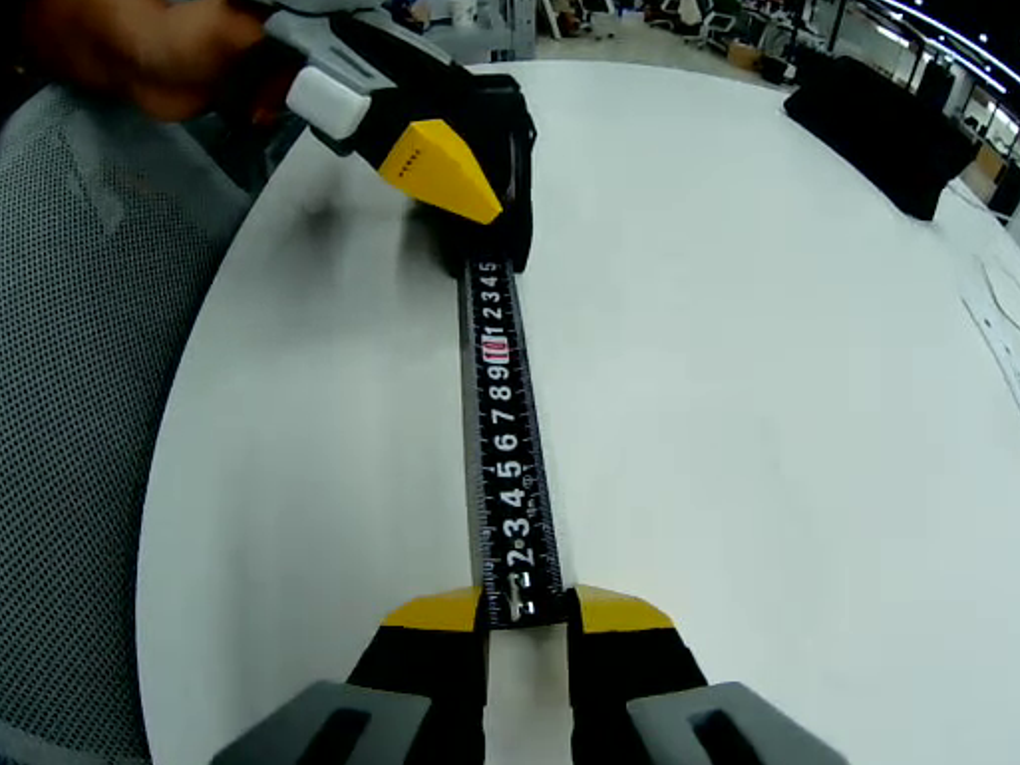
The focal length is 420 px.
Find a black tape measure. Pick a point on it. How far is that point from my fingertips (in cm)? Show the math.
Where the fingertips would meet: at (526, 584), depth ≈ 12.5 cm
Black tape measure: at (513, 533), depth ≈ 12.2 cm
Forward = object depth - fingertip depth = 12.2 - 12.5 = -0.3 cm
Right of the fingertips ≈ -0.4 cm
Down from the fingertips ≈ -1.9 cm
Distance = √(forward² + right² + down²) = √((-0.3)² + (-0.4)² + (-1.9)²) = 2.0 cm
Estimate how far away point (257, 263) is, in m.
0.216
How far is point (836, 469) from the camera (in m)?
0.141
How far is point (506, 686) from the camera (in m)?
0.109
